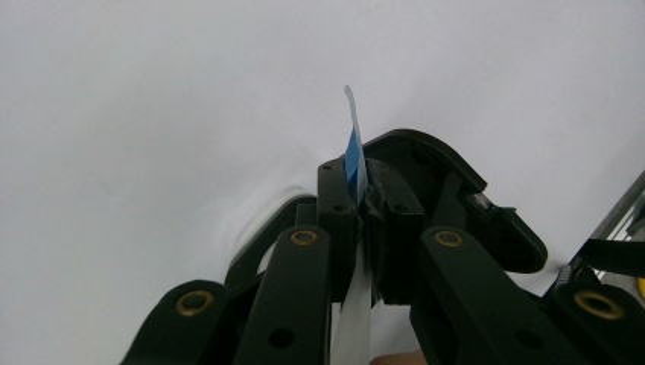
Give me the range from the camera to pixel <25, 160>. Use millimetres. About 217 millimetres
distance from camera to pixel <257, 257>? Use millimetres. About 168 millimetres
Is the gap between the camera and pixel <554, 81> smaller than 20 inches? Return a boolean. True
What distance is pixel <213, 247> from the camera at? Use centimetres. About 24.2 centimetres
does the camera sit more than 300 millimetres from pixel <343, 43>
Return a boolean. False
